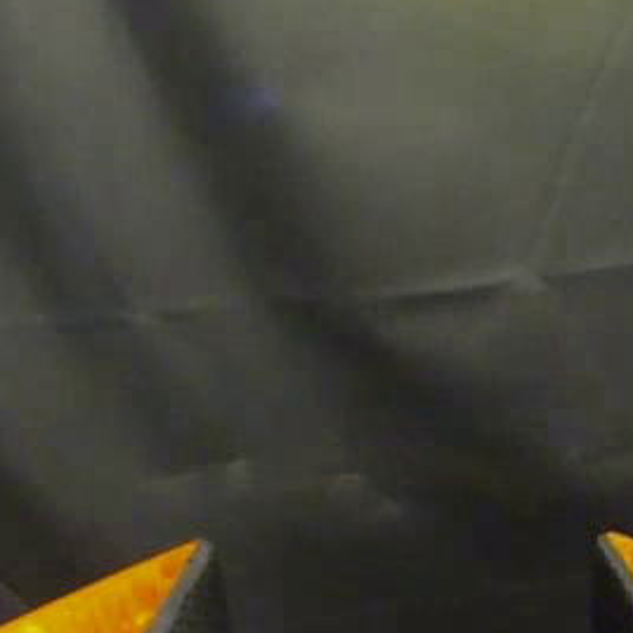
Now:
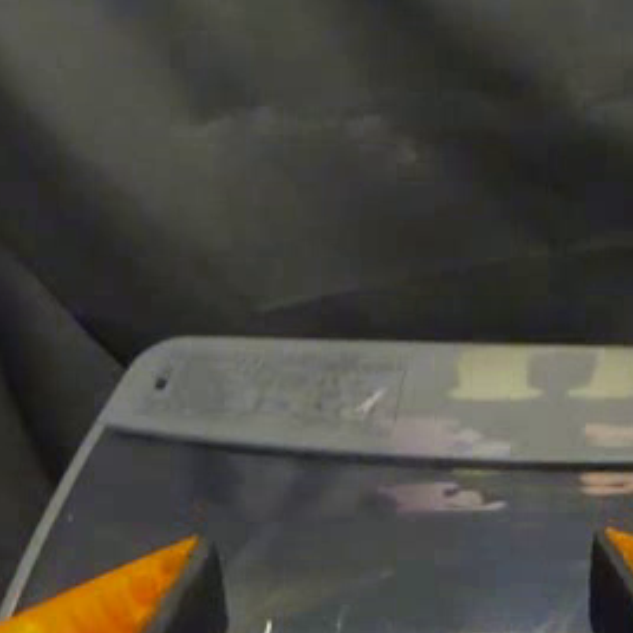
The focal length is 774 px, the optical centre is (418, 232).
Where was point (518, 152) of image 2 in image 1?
[506, 506]
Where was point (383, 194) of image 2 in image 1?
[363, 546]
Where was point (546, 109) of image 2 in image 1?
[537, 464]
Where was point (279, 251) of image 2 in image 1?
[254, 594]
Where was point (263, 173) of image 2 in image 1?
[236, 522]
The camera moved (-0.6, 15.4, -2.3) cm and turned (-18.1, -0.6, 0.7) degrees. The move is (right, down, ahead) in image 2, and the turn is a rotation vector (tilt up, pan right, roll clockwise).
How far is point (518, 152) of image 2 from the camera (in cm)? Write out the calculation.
Same point in image 1: (506, 506)
Lens distortion: too large to triangulate
Estimated depth: about 73.8 cm
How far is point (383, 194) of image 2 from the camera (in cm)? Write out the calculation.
Same point in image 1: (363, 546)
Lens distortion: too large to triangulate
Estimated depth: about 75.3 cm
